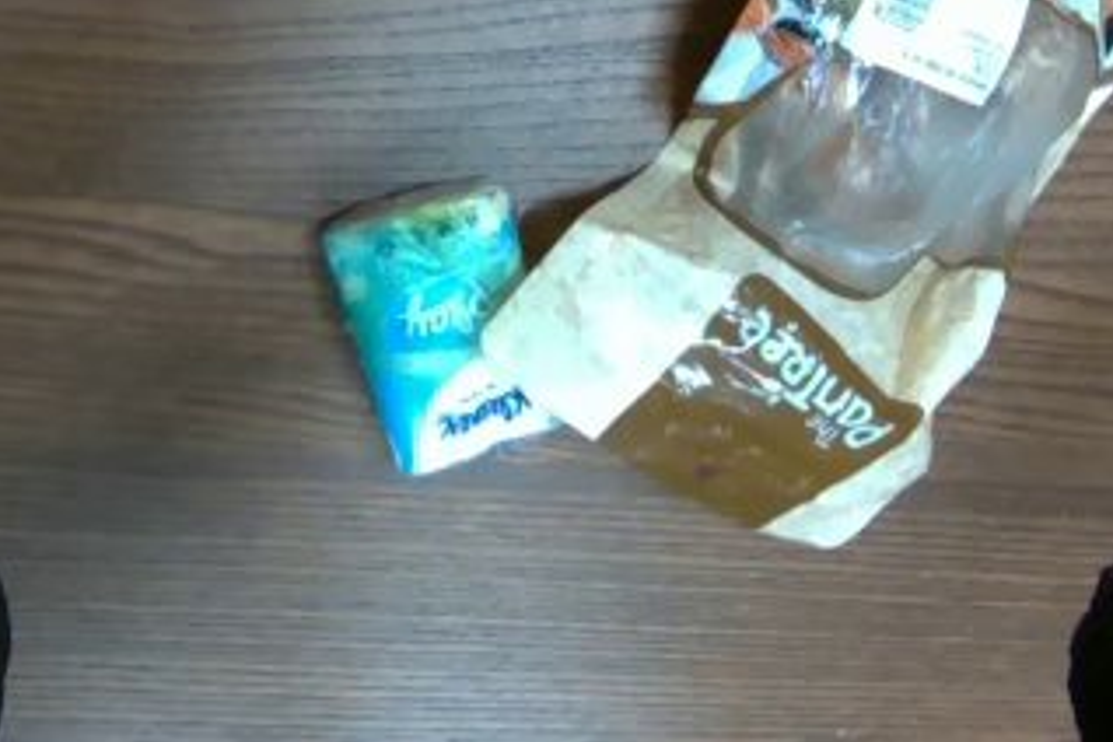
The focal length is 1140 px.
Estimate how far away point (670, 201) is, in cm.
33.6
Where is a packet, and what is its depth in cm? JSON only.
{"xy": [747, 323], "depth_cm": 30.5}
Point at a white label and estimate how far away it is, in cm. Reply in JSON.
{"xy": [932, 29], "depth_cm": 29.5}
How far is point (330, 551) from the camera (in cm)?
34.4
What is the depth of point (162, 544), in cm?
33.5
